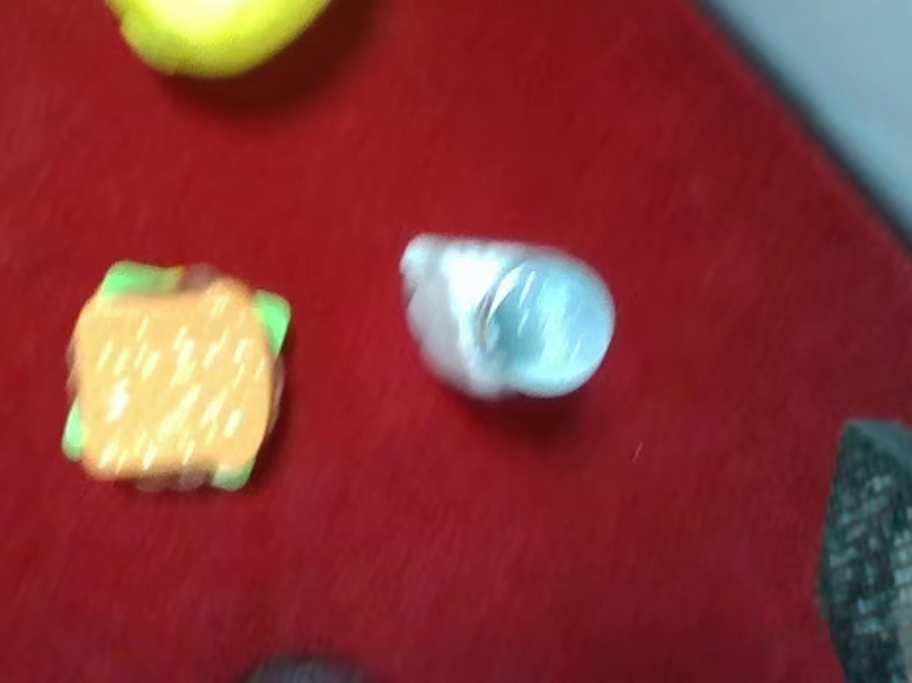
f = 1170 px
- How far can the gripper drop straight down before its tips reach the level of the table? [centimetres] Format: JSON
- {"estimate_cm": 23.0}
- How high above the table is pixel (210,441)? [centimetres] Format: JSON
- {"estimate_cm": 3.0}
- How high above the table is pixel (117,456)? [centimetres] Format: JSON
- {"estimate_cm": 2.9}
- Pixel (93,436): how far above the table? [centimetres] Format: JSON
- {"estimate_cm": 2.9}
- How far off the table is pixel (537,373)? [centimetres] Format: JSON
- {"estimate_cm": 7.6}
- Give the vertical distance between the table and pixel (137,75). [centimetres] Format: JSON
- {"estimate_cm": 0.0}
